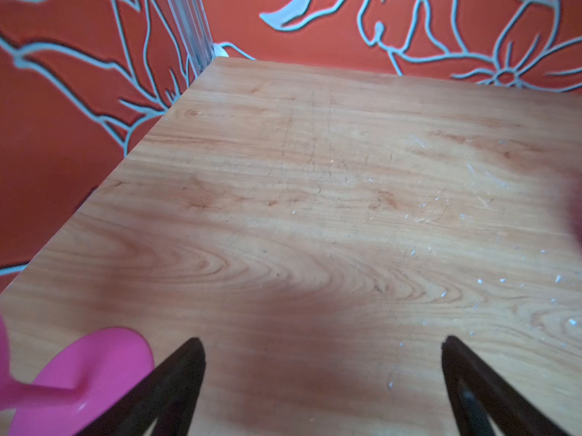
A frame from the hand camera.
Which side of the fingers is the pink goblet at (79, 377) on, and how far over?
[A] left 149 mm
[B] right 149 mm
A
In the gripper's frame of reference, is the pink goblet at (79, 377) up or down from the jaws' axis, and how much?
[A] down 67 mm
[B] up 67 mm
A
